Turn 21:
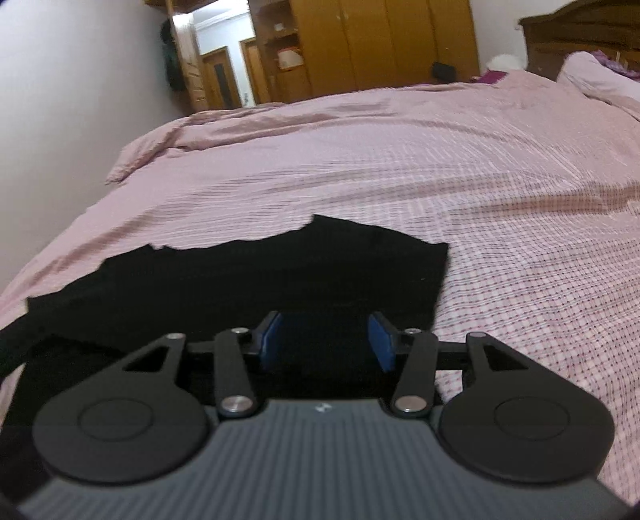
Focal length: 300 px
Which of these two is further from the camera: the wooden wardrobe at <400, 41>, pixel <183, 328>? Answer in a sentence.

The farther one is the wooden wardrobe at <400, 41>.

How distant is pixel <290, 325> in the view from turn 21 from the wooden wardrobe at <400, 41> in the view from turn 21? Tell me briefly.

~9.3 ft

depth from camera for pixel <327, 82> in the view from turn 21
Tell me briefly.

Depth: 8.0 ft.

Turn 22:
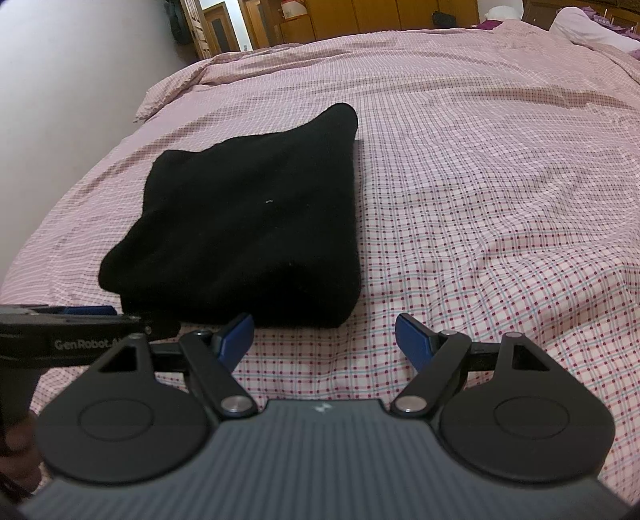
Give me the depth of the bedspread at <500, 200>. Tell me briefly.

0.7 ft, roughly.

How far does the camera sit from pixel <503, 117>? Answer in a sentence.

The depth is 1.1 ft.

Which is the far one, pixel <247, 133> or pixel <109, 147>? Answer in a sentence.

That would be pixel <109, 147>.

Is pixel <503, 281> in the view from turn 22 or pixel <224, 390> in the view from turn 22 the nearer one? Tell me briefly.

Pixel <224, 390> in the view from turn 22.

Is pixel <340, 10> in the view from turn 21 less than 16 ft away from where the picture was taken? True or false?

true

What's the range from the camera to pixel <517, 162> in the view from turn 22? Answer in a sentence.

Its depth is about 0.8 ft.

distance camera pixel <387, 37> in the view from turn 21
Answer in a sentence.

Its depth is about 7.0 ft.

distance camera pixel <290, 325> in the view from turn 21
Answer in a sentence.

It's roughly 0.7 ft from the lens.

